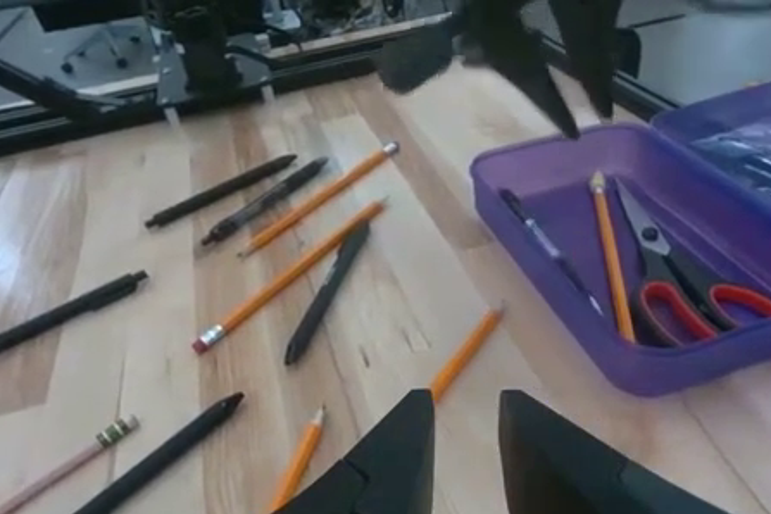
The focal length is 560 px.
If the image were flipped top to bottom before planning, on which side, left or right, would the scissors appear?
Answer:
right
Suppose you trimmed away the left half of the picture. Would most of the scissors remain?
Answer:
yes
